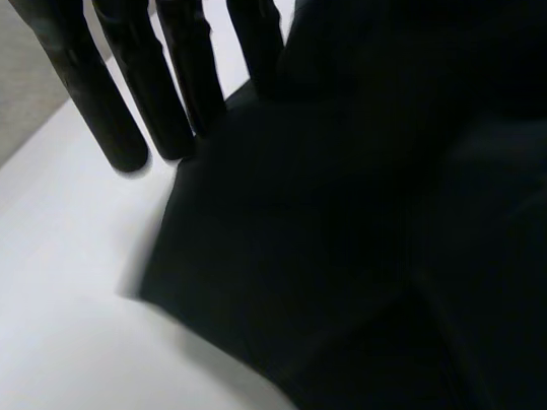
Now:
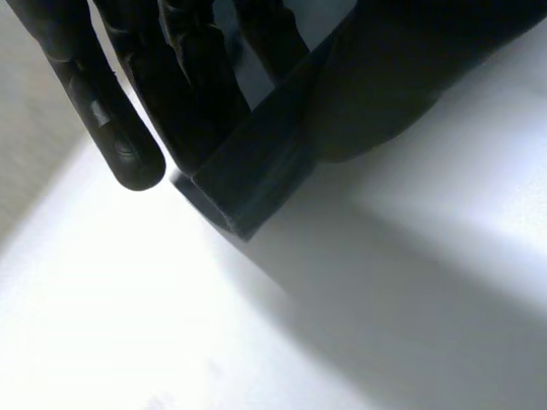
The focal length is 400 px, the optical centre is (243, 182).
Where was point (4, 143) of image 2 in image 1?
out of view
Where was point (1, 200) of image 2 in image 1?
out of view
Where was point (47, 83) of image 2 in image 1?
out of view
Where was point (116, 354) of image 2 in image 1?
out of view
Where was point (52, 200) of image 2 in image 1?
out of view
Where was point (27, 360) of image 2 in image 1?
out of view
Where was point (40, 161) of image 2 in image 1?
out of view
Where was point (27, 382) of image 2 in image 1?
out of view
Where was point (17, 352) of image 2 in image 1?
out of view
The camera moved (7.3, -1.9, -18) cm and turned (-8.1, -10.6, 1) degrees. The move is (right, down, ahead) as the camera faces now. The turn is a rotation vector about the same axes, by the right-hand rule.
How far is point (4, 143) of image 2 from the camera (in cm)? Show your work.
Same point in image 1: out of view, so can't triangulate
Estimated depth ≈ 66.7 cm
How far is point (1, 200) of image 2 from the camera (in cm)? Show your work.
Same point in image 1: out of view, so can't triangulate
Estimated depth ≈ 68.7 cm
